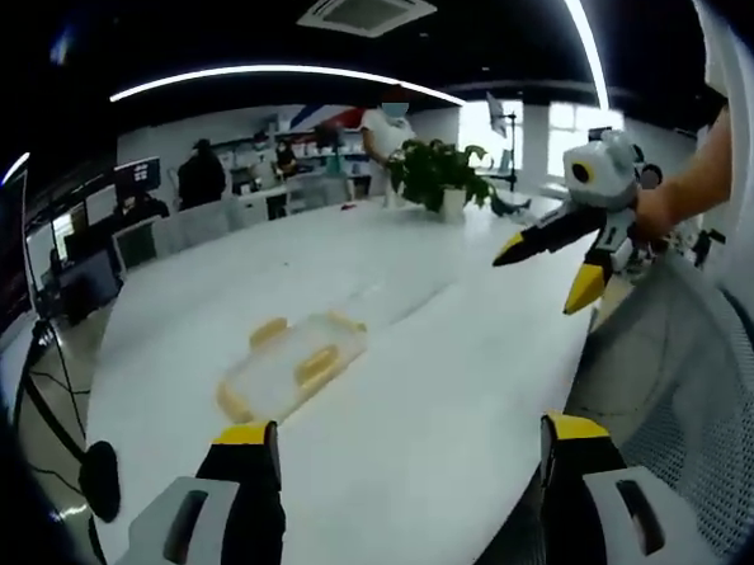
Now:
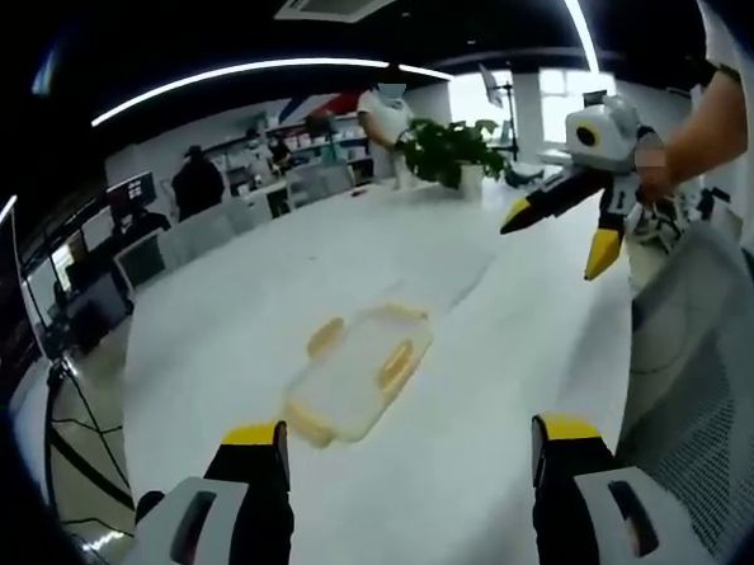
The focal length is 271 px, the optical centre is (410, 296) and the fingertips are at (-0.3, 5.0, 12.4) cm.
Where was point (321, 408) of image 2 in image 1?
[247, 395]
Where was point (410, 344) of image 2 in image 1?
[335, 349]
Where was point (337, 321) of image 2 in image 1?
[279, 321]
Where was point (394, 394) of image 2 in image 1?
[312, 391]
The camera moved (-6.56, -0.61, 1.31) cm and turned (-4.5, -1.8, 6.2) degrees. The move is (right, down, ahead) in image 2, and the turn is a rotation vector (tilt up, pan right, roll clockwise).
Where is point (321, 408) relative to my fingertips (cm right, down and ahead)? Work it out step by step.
Same point in image 1: (247, 395)
Lens distortion: too large to triangulate
Estimated depth ≈ 24.2 cm
Right of the camera ≈ -8.8 cm
Down from the camera ≈ 11.1 cm
Offset = (right, down, depth) - fingertips = (-8.8, 11.1, 24.2) - (-0.3, 5.0, 12.4) = (-8.5, 6.1, 11.8) cm
Between the fingers? no
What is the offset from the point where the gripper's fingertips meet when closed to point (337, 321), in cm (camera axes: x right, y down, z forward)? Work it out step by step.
Same point in image 1: (279, 321)
Lens distortion: too large to triangulate
Estimated depth ≈ 30.9 cm
Right of the camera ≈ -8.6 cm
Down from the camera ≈ 2.9 cm
Offset = (right, down, depth) - fingertips = (-8.6, 2.9, 30.9) - (-0.3, 5.0, 12.4) = (-8.3, -2.1, 18.5) cm
Between the fingers? no
